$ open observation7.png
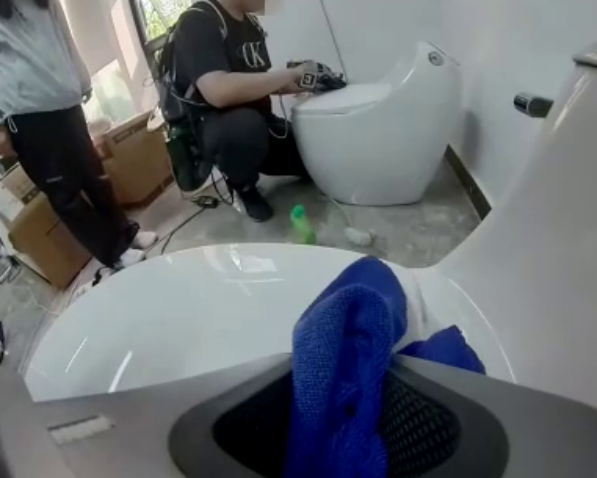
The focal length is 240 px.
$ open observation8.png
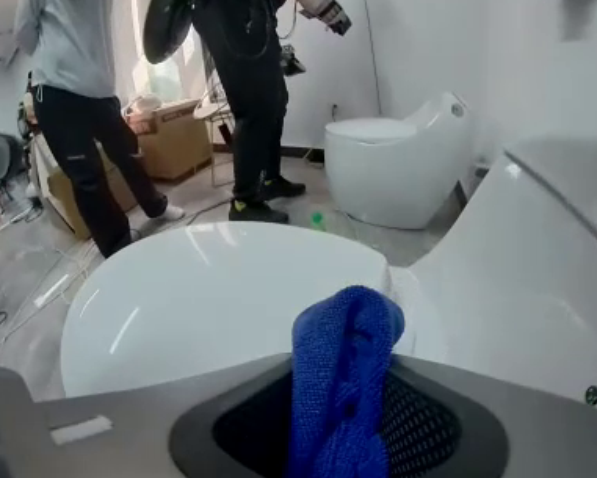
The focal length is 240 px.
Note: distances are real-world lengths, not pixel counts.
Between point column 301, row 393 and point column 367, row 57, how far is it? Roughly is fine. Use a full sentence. Measured in 3D, the distance from point column 367, row 57 to point column 301, row 393 is 183cm.
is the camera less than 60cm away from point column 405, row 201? Nope.
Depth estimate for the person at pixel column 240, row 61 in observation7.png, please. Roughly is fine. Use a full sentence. The distance from the camera to the person at pixel column 240, row 61 in observation7.png is 79cm.
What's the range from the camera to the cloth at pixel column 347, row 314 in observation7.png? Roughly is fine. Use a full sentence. Looking through the camera, the cloth at pixel column 347, row 314 in observation7.png is about 9cm away.
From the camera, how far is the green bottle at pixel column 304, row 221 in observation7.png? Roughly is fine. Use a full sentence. From where the picture was taken, the green bottle at pixel column 304, row 221 in observation7.png is about 72cm away.
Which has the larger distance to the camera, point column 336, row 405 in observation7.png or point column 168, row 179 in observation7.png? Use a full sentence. Between point column 336, row 405 in observation7.png and point column 168, row 179 in observation7.png, the more distant from the lens is point column 168, row 179 in observation7.png.
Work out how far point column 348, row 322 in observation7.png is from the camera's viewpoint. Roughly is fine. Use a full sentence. The camera sees point column 348, row 322 in observation7.png at a depth of 9cm.
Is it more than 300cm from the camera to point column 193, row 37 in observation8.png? Nope.
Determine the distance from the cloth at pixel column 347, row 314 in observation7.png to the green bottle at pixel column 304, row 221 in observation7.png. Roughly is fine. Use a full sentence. The cloth at pixel column 347, row 314 in observation7.png and the green bottle at pixel column 304, row 221 in observation7.png are 64cm apart.
